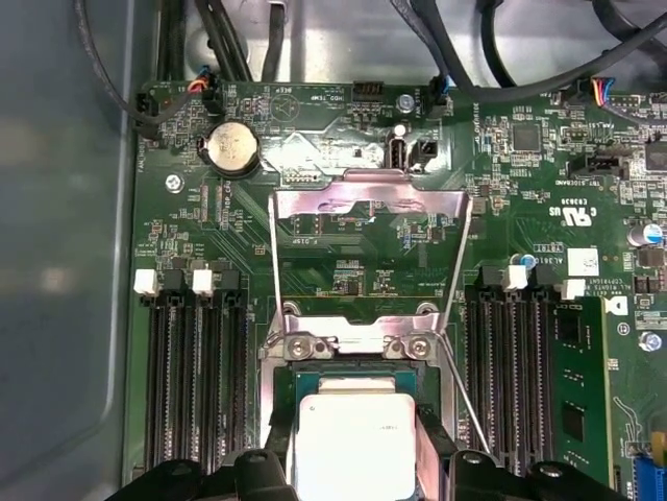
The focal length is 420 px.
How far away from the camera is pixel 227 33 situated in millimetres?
185

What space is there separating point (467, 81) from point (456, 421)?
0.129 metres

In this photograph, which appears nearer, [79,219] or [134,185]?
[79,219]

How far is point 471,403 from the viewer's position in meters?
0.161

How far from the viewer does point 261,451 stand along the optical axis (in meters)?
0.110

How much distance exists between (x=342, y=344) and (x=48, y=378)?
96mm

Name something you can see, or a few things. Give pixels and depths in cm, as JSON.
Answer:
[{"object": "green board", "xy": [343, 137], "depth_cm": 17.2}, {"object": "round coin battery", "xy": [231, 143], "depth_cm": 16.5}, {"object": "cpu", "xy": [354, 448], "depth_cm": 14.2}]

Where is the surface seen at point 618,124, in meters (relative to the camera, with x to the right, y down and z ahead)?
(0.124, -0.056, 0.177)

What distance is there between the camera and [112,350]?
15.3 cm

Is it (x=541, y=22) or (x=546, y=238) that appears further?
(x=541, y=22)

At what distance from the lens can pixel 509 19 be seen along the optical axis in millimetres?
194

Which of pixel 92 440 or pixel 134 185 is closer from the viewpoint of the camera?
pixel 92 440

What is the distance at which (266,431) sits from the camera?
6.19 inches

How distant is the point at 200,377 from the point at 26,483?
60mm

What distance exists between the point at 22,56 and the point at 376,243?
0.413ft

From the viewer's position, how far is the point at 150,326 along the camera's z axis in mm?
159

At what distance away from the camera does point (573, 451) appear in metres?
0.147

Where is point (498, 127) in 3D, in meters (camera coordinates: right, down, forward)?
(0.071, -0.054, 0.175)
